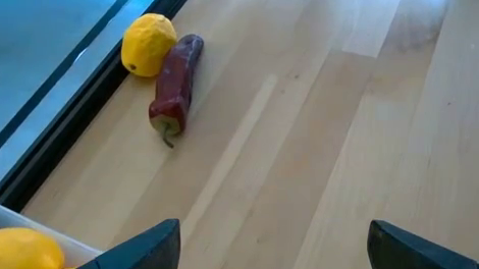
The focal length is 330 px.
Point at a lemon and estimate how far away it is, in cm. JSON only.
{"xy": [150, 35], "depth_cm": 31.9}
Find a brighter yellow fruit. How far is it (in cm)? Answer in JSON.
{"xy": [12, 259], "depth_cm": 21.8}
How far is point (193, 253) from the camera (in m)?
0.256
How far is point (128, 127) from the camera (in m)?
0.323
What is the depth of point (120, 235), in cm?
27.1
